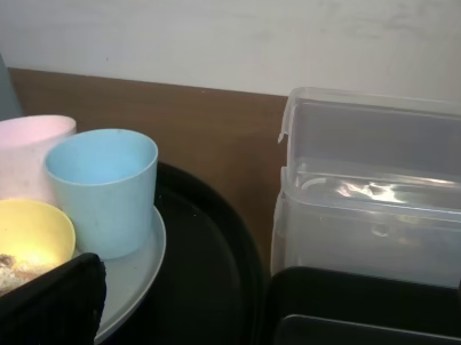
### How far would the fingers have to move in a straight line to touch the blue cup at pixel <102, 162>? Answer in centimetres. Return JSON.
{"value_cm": 24.7}

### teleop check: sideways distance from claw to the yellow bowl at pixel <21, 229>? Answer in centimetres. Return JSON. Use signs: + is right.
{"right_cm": -19.2}

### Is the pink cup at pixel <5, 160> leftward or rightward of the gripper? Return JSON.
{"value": "left"}

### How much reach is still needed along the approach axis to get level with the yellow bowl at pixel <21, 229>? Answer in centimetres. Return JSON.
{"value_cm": 14.6}

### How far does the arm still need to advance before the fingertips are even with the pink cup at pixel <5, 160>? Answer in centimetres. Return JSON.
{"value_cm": 15.6}

